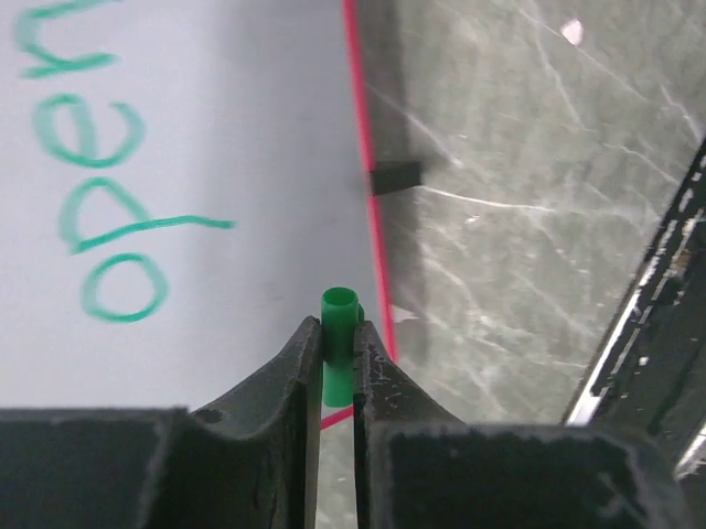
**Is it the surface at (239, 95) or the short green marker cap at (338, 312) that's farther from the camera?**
surface at (239, 95)

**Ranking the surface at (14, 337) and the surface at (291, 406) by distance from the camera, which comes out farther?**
surface at (14, 337)

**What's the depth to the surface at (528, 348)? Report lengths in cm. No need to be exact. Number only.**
28

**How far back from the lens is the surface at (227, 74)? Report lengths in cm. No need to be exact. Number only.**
21

